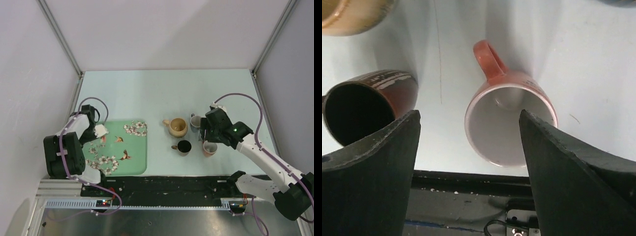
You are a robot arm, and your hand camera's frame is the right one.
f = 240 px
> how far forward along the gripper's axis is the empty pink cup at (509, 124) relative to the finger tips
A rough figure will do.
Still 4 centimetres.
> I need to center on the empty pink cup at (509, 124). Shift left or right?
right
